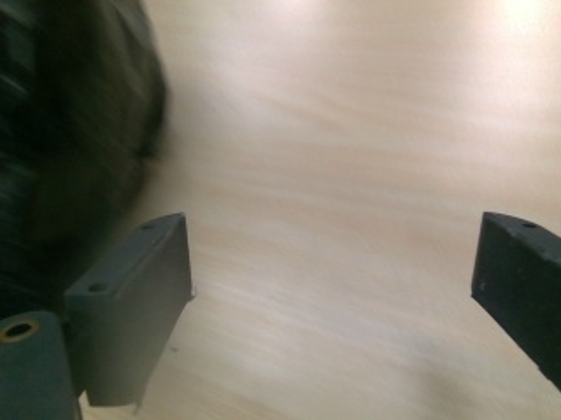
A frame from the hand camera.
Operator: Out of the surface at column 274, row 21 and the surface at column 367, row 370, which is closer in? Tell me briefly.
Robot: Going with the surface at column 367, row 370.
Operator: From where the camera is, is the surface at column 358, row 237 the more distant one compared to the surface at column 432, row 380? Return a boolean.
Robot: True
Operator: How far is the surface at column 335, row 147 from where the picture was taken? Tell me briefly.
Robot: 7.8 inches or so.
Operator: What's farther from the viewpoint: the surface at column 298, row 48 or the surface at column 332, row 177? Answer in a sentence.
Robot: I'd go with the surface at column 298, row 48.
Operator: I want to know how far the surface at column 335, row 147 is from the surface at column 432, row 380. Answer in a sentence.
Robot: I'd say 4.6 inches.
Operator: Next, the distance between the surface at column 274, row 21 and the surface at column 332, row 177. Tell me briefly.
Robot: Straight line: 6.0 inches.
